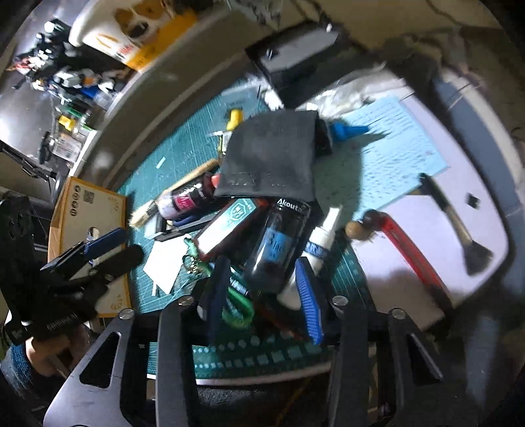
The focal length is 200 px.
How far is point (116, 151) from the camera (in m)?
0.40
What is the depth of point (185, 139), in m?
0.34
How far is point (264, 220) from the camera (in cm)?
19.0
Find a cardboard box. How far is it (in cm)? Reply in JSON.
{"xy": [108, 214], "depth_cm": 33.7}
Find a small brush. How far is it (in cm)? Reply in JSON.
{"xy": [148, 209], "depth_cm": 28.4}
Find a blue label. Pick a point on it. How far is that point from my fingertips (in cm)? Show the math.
Where the fingertips would meet: pixel (262, 267), depth ≈ 12.9 cm
Blue label: pixel (276, 243), depth ≈ 17.3 cm
Forward = object depth - fingertip depth = 17.3 - 12.9 = 4.4 cm
Right of the fingertips ≈ 1.2 cm
Down from the fingertips ≈ -0.9 cm
Distance = sqrt(forward^2 + right^2 + down^2) = sqrt(4.4^2 + 1.2^2 + (-0.9)^2) = 4.6 cm
